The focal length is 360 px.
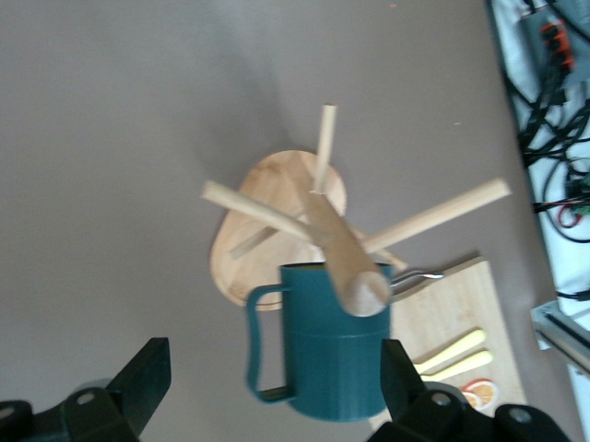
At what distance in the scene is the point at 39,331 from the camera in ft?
1.538

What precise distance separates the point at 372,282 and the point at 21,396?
57.5cm

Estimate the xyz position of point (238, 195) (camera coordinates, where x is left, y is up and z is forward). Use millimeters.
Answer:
(30, 15, 181)

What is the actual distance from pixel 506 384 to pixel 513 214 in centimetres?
27.2

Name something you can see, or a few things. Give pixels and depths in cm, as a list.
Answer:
- cup (336, 360): 22.0 cm

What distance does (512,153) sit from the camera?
454mm

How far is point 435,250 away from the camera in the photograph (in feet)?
1.591

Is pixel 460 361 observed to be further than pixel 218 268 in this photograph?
Yes

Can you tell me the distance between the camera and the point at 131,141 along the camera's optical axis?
40.8 centimetres

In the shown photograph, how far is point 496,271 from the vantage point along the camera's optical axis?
502mm

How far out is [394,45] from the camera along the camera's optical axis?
1.324ft

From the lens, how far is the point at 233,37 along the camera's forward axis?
386mm

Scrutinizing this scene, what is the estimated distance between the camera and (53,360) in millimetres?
483

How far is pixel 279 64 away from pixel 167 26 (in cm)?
12.5

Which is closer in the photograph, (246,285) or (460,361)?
(246,285)

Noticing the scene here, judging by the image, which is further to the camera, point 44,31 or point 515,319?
point 515,319

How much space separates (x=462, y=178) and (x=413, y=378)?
15.64 inches

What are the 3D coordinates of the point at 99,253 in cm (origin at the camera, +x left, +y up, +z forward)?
(24.9, -3.6, 44.5)
